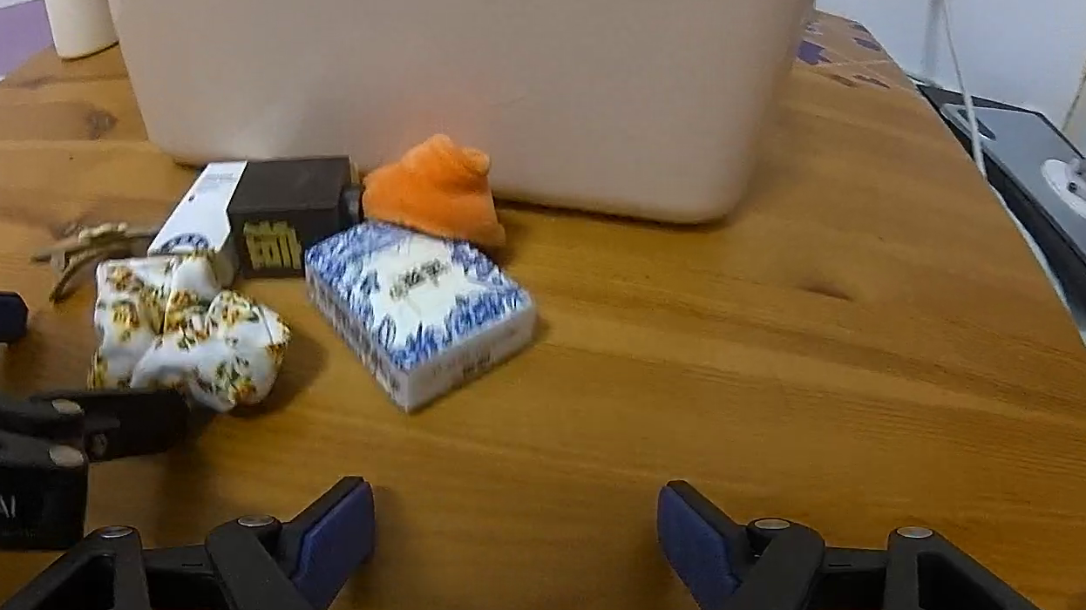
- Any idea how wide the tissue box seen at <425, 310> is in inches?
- 1.9 inches
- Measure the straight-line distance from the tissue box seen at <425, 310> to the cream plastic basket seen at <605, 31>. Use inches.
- 4.1 inches
